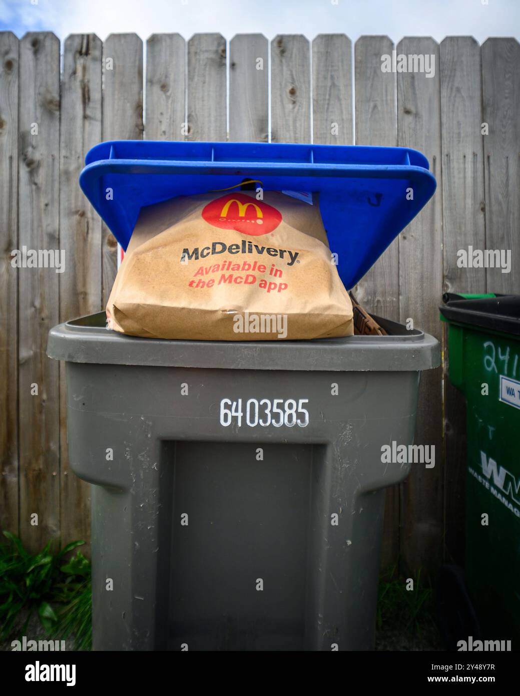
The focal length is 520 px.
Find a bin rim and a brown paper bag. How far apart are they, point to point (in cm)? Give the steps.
Bin rim: at (247, 353), depth ~ 78.5 cm
Brown paper bag: at (229, 272), depth ~ 79.5 cm
Difference across the image ~ 12.7 cm
Depth difference = 79.5 - 78.5 = 1.0 cm
Total distance = sqrt(difference across the image**2 + depth difference**2) = sqrt(12.7**2 + 1.0**2) = 12.7 cm
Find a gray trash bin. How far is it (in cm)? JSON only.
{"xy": [236, 483], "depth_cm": 86.8}
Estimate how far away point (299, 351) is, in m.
0.79
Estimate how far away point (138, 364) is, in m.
0.79
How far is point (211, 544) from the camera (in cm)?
88.8
